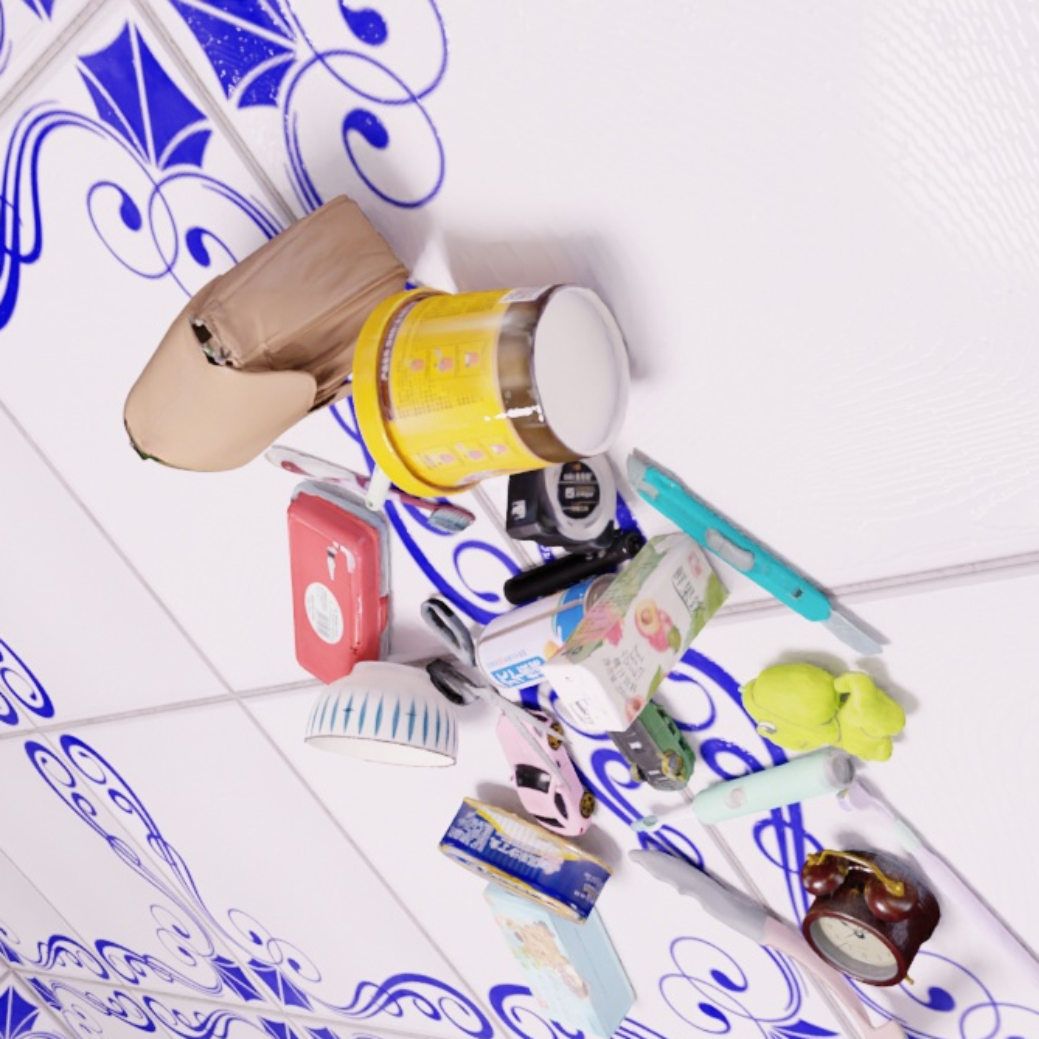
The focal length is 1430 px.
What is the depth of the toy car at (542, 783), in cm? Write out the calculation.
Opposite edges: (506, 714), (567, 837)
Physical span across the view: about 10.6 cm
Span in pixels = sqrt((567 - 506)^2 + (837 - 714)^2) = 137 px
Distance = focal length * physical span / span in pixels = 1430 * 10.6 / 137 = 110.6 cm
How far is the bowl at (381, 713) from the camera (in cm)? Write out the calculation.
Opposite edges: (307, 717), (457, 739)
Physical span across the view: about 11.6 cm
Span in pixels = sqrt((457 - 307)^2 + (739 - 717)^2) = 152 px
Distance = focal length * physical span / span in pixels = 1430 * 11.6 / 152 = 109.1 cm
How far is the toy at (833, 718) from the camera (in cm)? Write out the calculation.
Opposite edges: (741, 701), (906, 719)
Physical span across the view: about 10.1 cm
Span in pixels = sqrt((906 - 741)^2 + (719 - 701)^2) = 166 px
Distance = focal length * physical span / span in pixels = 1430 * 10.1 / 166 = 87.0 cm
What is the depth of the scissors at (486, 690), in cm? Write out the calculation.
Opposite edges: (427, 598), (571, 793)
Physical span across the view: about 17.8 cm
Span in pixels = sqrt((571 - 427)^2 + (793 - 598)^2) = 242 px
Distance = focal length * physical span / span in pixels = 1430 * 17.8 / 242 = 105.2 cm
